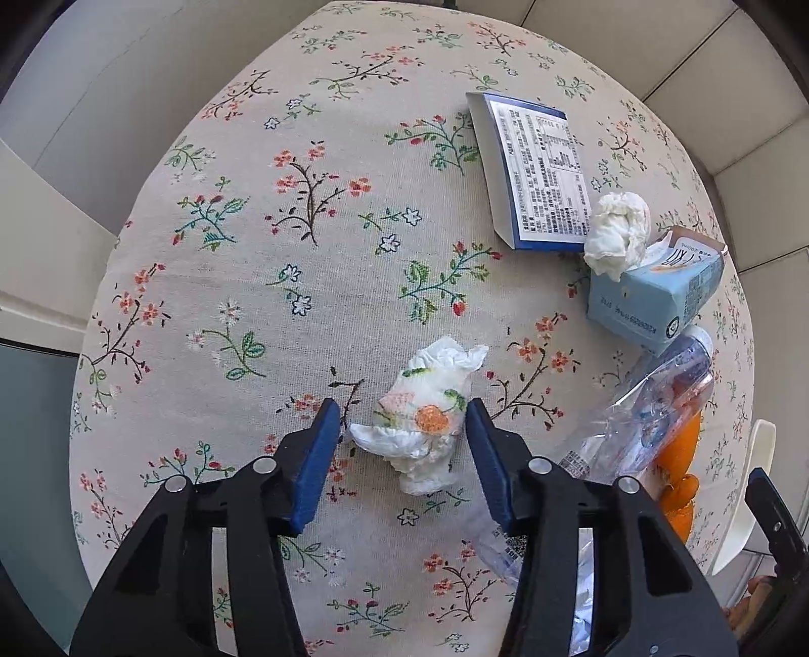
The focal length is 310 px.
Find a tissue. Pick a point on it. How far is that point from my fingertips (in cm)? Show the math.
Where the fingertips would meet: at (403, 412), depth ≈ 13.1 cm
Tissue: at (419, 416), depth ≈ 10.2 cm
Ahead = object depth - fingertip depth = 10.2 - 13.1 = -2.9 cm
Right of the fingertips ≈ 0.5 cm
Down from the fingertips ≈ -0.6 cm
Distance = sqrt(ahead^2 + right^2 + down^2) = sqrt((-2.9)^2 + 0.5^2 + (-0.6)^2) = 3.0 cm
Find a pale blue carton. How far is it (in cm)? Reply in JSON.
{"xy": [656, 299], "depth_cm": 10.2}
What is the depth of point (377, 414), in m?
0.107
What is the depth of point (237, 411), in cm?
11.8
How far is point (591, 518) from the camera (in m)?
0.061
